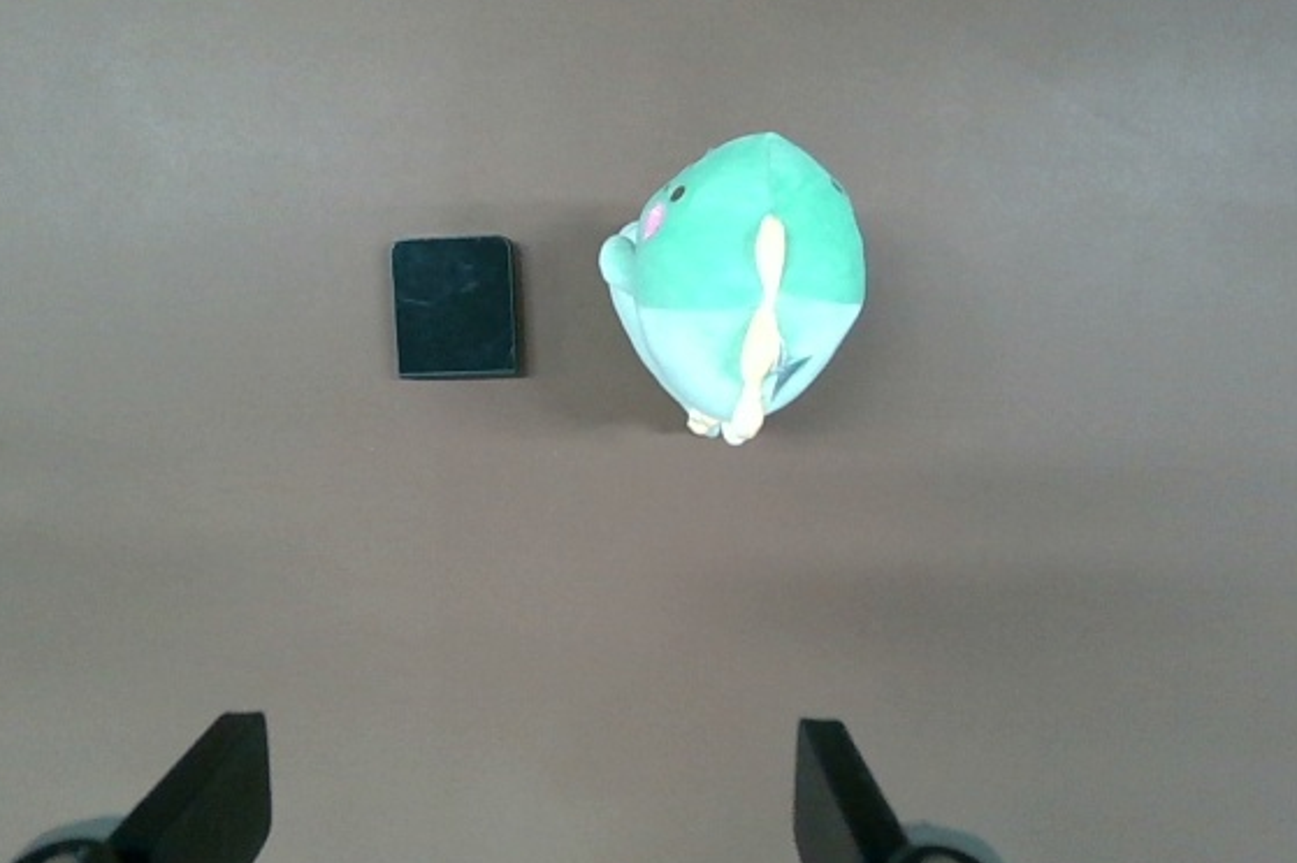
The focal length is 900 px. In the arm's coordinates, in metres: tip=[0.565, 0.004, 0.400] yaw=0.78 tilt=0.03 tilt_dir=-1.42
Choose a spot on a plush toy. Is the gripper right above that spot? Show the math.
Plush toy: at (736, 277)
Going straight down, the gripper lands at: (588, 418)
Gap right in the picture: about 0.065 m
Gap up in the picture: about 0.084 m
Picture right, in the arm's axes = (cos(yaw), sin(yaw)) = (cos(0.78), sin(0.78)) = (0.711, 0.703)
Picture up, in the arm's axes = (-sin(yaw), cos(yaw)) = (-0.703, 0.711)
Move = gap right * picture right + gap up * picture up = 0.065 * (0.711, 0.703) + 0.084 * (-0.703, 0.711) = (-0.013, 0.105) m
New position = tip + move = (0.565, 0.004) + (-0.013, 0.105) = (0.552, 0.109) m
Length of the move = sqrt((-0.013)^2 + 0.105^2) = 0.106 m
Lined up (within 0.02 m)? 0.106 >= 0.02, so no
